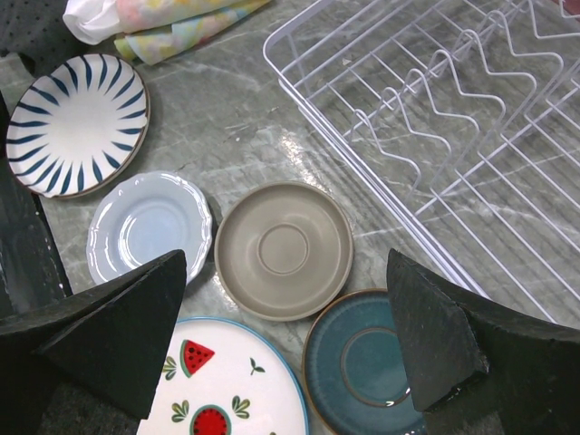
For the taupe plate at (285,237), the width is 14 centimeters.
From the lens, the taupe plate at (285,237) is about 38 centimeters away.
The segment joining the taupe plate at (285,237) and the striped plate at (79,122) has a length of 32 centimeters.
